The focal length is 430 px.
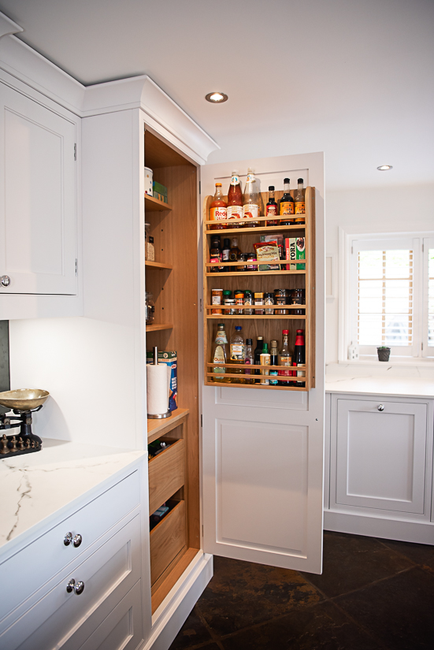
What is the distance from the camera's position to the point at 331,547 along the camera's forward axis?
107 inches

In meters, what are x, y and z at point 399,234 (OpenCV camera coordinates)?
(1.47, -0.73, 3.50)

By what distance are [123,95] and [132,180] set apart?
33 cm

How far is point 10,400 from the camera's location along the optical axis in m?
1.65

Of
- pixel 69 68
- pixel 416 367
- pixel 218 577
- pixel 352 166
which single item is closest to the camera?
pixel 69 68

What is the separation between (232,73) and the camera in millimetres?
1654

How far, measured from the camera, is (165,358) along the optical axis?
2.29 metres

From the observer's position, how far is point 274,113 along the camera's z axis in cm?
202

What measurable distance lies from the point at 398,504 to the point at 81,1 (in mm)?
3012

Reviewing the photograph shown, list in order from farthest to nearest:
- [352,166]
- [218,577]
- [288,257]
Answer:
[352,166] → [218,577] → [288,257]

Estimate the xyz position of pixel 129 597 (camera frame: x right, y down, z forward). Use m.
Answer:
(-0.32, 1.01, 1.61)

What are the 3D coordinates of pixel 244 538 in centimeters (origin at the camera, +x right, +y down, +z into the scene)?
(14, 111, 226)

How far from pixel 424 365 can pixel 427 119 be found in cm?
196

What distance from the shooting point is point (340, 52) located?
59.9 inches

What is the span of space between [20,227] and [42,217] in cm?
12

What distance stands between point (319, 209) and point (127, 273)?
37.6 inches

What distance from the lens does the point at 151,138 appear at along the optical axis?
1.91 m

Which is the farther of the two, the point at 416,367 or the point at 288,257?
the point at 416,367

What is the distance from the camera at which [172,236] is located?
235 centimetres

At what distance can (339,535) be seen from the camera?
2879 millimetres

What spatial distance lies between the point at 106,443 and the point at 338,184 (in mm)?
2621

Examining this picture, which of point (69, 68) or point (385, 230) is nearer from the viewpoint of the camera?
point (69, 68)

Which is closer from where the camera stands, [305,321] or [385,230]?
[305,321]
